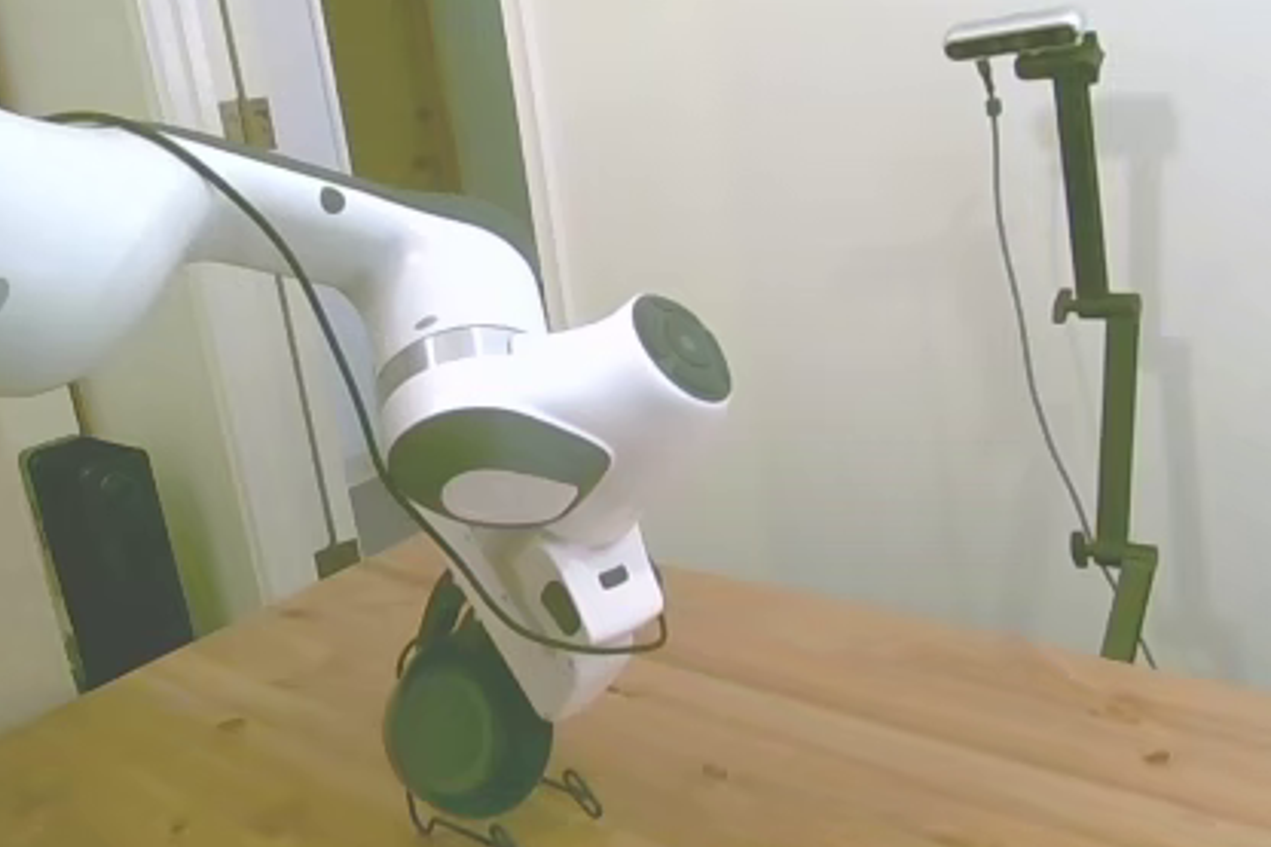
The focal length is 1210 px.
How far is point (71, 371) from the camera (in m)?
0.463
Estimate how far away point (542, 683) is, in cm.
72.5
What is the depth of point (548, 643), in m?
0.719
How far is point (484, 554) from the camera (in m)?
0.742
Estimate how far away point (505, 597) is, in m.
0.735
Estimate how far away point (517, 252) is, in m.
0.647
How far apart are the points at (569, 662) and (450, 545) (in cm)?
12.0
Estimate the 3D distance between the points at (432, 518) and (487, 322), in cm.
21.8
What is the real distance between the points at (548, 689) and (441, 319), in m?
0.253
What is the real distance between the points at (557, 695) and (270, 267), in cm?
29.9
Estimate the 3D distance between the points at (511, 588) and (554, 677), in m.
0.059
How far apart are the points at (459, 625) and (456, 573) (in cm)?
3.6
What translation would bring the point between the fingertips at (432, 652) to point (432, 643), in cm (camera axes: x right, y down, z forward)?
0.2, -1.0, -1.5
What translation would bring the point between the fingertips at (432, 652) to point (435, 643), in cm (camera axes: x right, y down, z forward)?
0.6, -1.2, -2.5
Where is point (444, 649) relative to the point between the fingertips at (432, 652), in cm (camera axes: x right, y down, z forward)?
1.3, -0.9, -3.2
